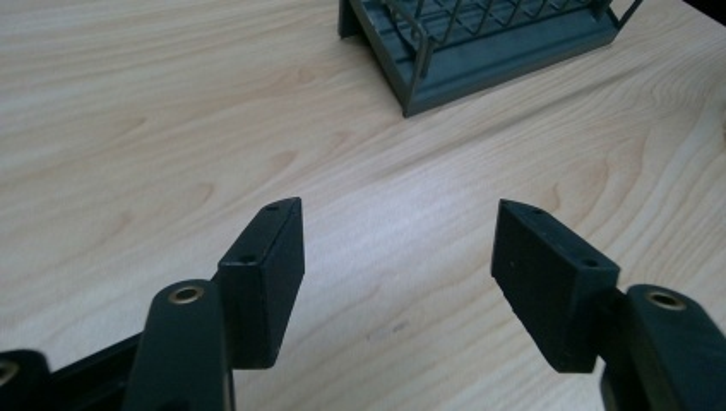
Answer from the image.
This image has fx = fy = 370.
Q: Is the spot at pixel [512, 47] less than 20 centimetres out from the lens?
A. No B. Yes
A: A.
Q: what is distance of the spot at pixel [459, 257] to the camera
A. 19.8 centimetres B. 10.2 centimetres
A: A.
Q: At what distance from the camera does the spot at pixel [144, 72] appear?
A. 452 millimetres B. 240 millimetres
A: B.
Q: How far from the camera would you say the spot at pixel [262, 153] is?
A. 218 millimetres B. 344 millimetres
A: A.
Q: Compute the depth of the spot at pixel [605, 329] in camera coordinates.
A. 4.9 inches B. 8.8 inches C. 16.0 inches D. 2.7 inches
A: D.
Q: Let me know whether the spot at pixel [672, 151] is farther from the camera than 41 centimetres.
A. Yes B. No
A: B.
